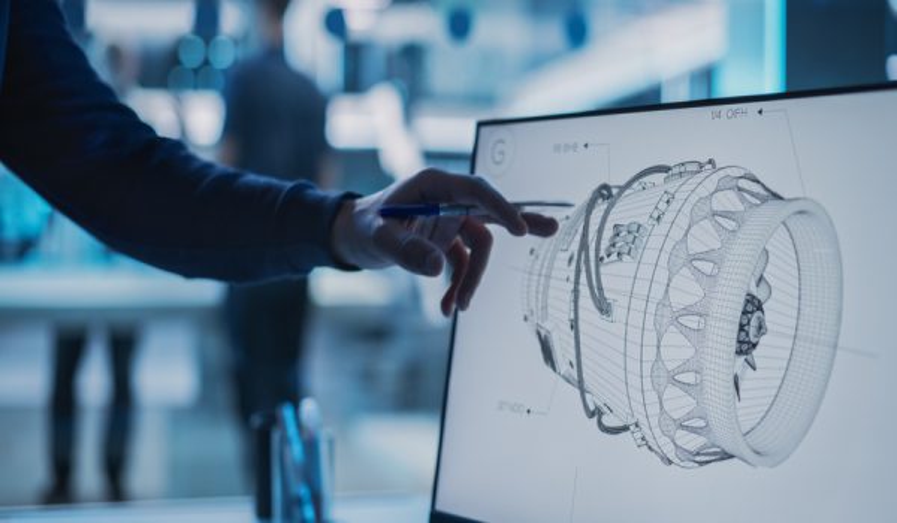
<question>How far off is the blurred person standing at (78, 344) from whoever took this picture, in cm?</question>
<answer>494.9cm.</answer>
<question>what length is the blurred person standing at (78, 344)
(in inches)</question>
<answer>61.0in.</answer>
